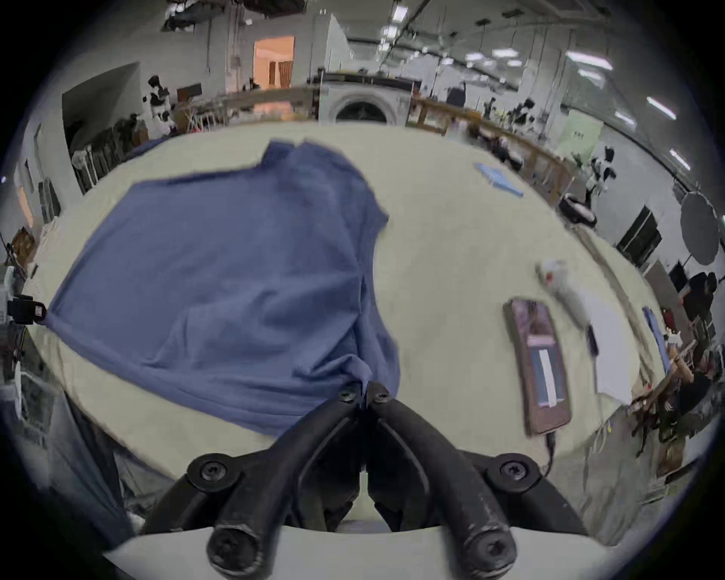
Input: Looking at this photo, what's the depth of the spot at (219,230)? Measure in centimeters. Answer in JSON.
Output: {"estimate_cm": 26.1}
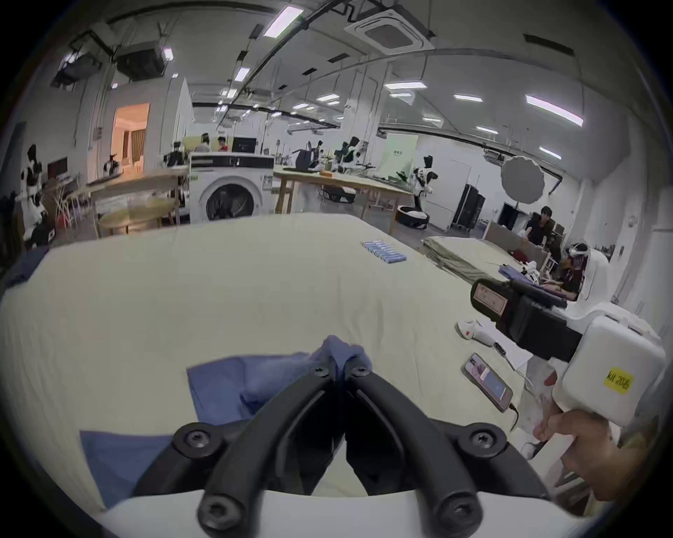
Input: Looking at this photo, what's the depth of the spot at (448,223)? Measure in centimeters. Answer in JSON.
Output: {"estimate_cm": 435.0}
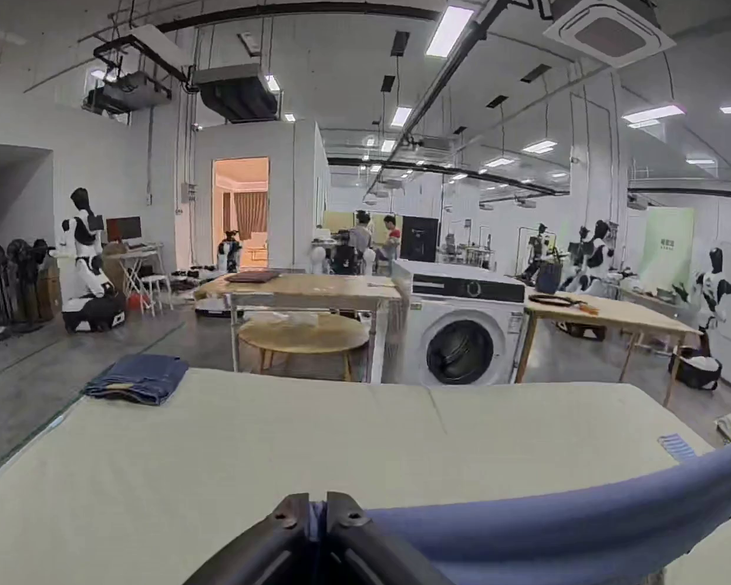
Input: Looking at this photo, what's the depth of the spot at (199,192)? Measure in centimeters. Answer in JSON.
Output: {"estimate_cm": 588.5}
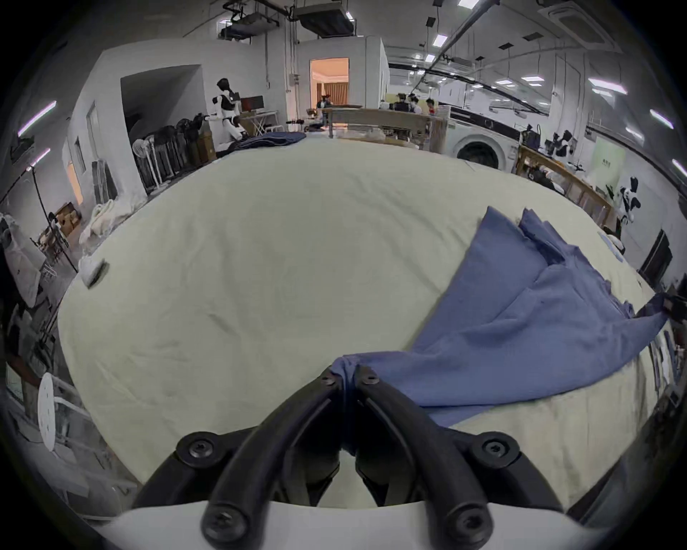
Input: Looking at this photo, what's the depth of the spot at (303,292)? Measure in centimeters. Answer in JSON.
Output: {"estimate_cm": 20.0}
